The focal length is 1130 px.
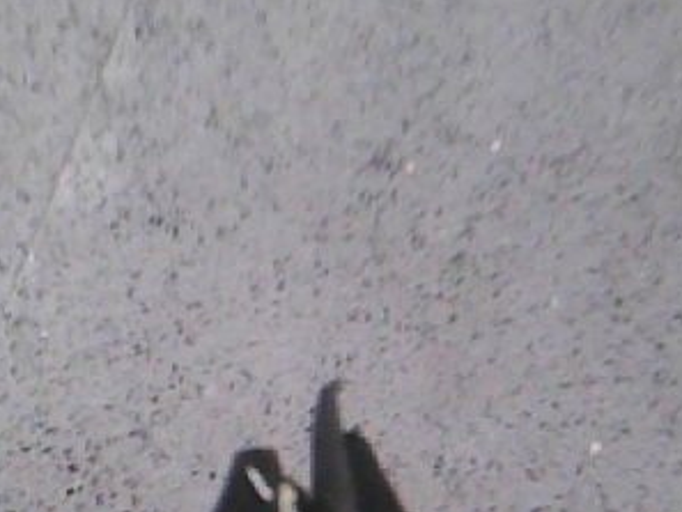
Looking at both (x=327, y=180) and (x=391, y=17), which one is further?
(x=391, y=17)

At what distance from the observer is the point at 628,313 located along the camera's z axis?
29.1cm

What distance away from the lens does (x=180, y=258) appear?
0.29 m

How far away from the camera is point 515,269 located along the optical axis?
29.5 cm

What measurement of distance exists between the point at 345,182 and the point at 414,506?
0.298ft

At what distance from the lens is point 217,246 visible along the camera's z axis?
11.46 inches

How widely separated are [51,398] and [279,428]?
0.177 feet

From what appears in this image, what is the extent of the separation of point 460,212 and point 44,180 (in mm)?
111

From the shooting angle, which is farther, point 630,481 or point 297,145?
point 297,145

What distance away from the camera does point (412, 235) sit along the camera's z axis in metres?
0.30

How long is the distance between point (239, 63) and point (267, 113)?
0.066 ft

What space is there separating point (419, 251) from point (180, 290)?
63mm

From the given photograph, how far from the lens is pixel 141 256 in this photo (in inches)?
11.32

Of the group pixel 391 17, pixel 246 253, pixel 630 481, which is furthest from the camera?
pixel 391 17

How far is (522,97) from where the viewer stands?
32.6 cm

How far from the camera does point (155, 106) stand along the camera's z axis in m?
0.31

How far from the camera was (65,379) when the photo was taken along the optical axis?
10.53 inches

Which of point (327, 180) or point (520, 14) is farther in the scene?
point (520, 14)

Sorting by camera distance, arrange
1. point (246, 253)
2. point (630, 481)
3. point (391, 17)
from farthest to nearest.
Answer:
point (391, 17) > point (246, 253) > point (630, 481)

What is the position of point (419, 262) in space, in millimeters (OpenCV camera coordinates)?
(20, 2, 294)

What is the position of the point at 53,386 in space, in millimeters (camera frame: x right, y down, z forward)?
(-68, 31, 266)

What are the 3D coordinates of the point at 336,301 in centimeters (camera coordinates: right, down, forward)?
(-0.1, 1.2, 28.5)

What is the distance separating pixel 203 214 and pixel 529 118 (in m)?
0.10
